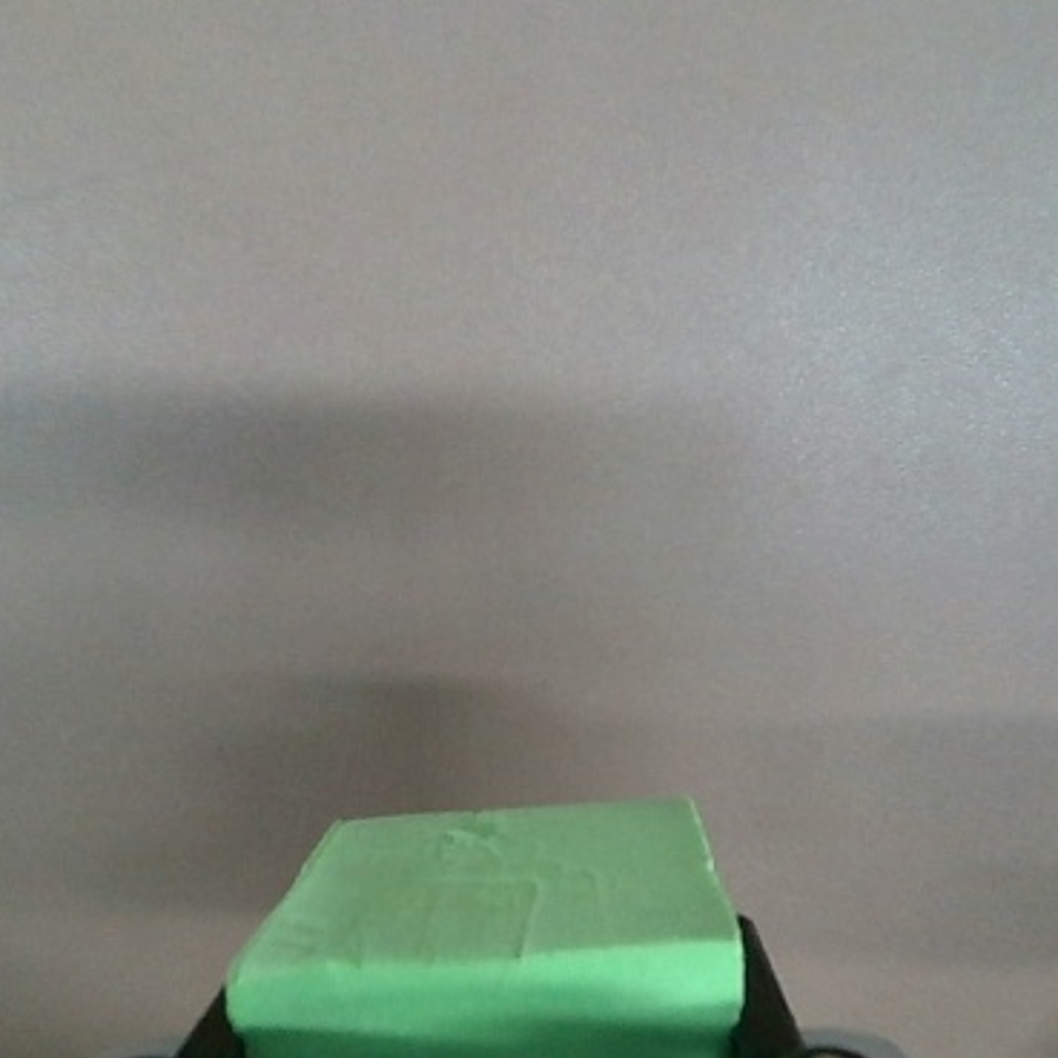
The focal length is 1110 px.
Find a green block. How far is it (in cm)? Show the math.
Location: (483, 1007)
Edge pixels: (233, 1022), (735, 1022)
Size in pixels = 735 - 233 = 502 px
True size ~ 5.6 cm
Distance from the camera = focal length * true size / size in pixels = 1110 * 5.6 / 502 = 12.4 cm
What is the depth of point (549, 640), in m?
0.281
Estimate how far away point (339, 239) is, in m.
0.268
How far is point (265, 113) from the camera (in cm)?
26.4
